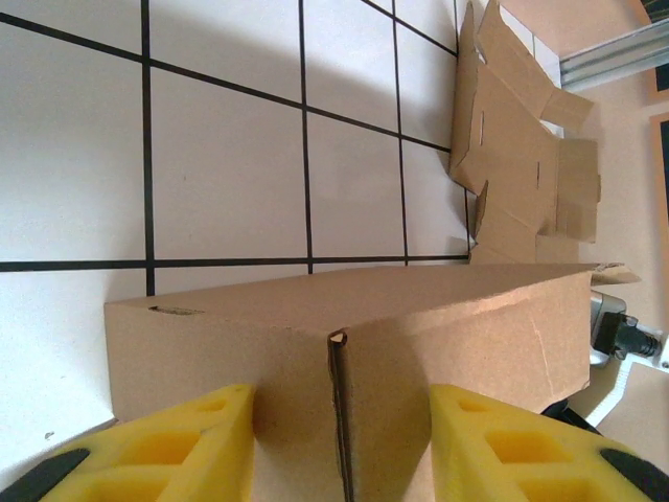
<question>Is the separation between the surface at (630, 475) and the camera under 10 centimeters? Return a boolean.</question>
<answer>true</answer>
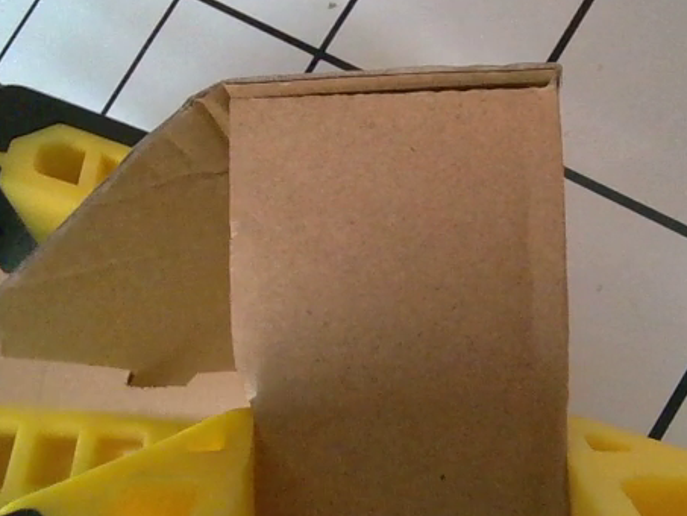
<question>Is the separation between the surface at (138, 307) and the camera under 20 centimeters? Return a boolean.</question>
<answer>true</answer>
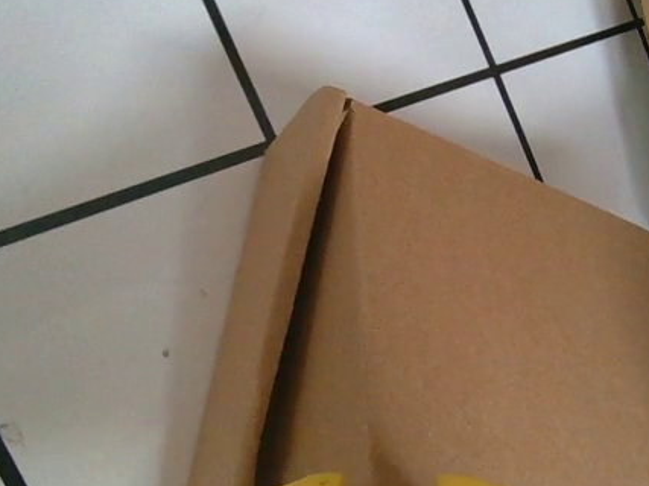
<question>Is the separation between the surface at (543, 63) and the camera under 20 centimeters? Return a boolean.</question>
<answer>false</answer>
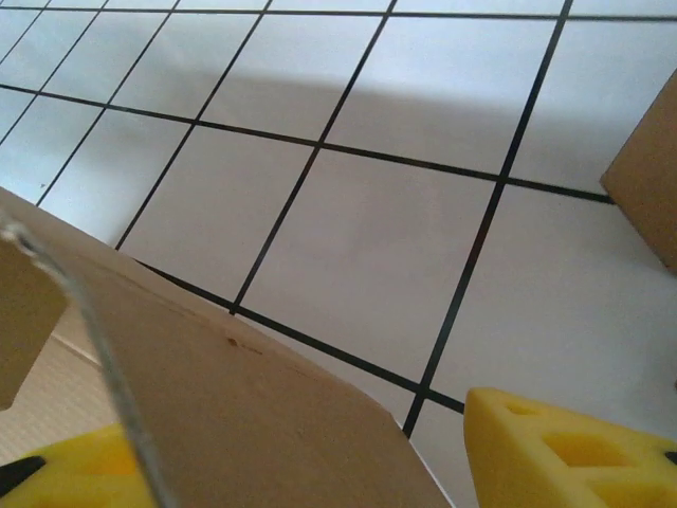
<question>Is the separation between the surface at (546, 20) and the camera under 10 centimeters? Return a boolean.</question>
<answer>false</answer>
